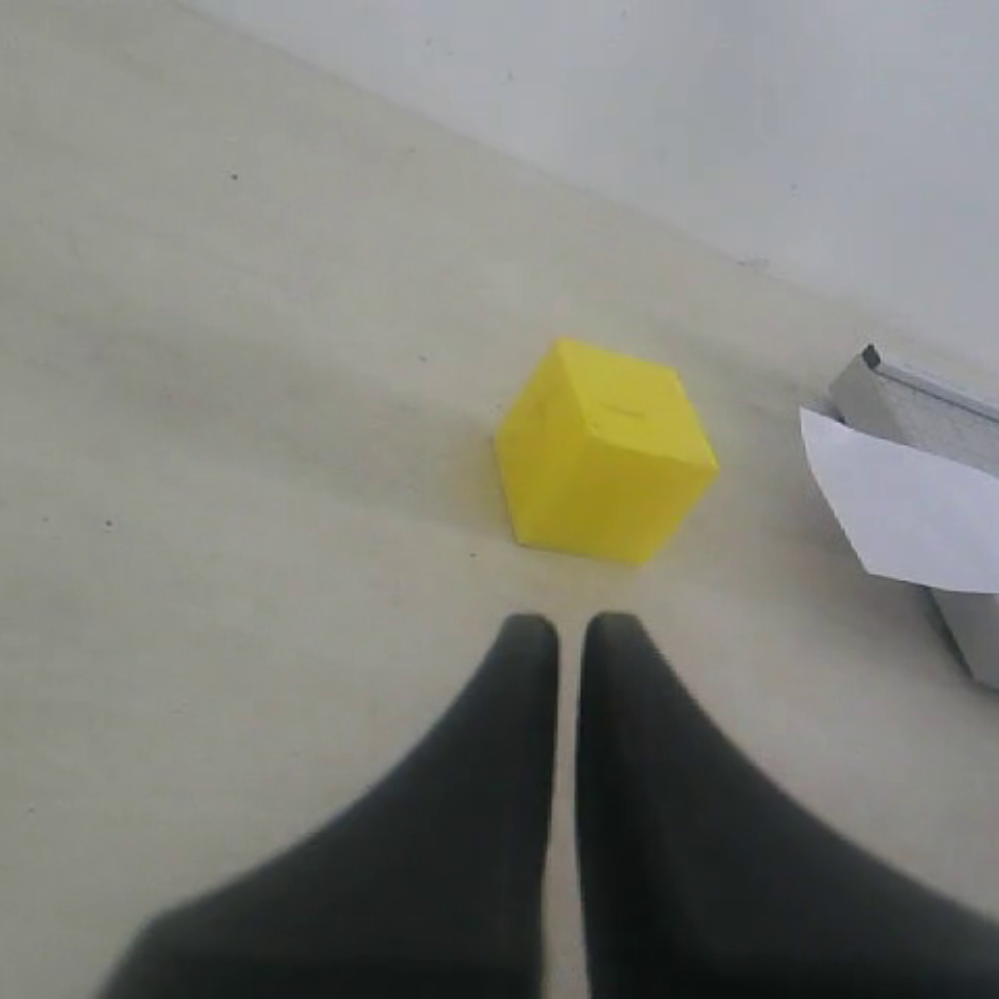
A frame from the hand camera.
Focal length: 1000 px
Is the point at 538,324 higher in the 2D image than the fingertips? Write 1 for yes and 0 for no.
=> 1
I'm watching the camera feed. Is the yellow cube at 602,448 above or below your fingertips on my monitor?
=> above
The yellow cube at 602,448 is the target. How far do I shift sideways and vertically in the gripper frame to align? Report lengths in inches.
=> right by 0.6, down by 2.2
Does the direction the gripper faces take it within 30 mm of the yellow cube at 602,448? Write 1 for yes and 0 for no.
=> 0
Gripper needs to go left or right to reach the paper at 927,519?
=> right
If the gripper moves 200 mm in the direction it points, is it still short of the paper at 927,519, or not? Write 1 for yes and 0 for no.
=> 1
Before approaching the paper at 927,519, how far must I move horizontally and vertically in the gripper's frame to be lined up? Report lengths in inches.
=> right by 7.1, down by 5.3
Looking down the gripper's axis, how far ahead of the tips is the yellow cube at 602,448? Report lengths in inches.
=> 9.4
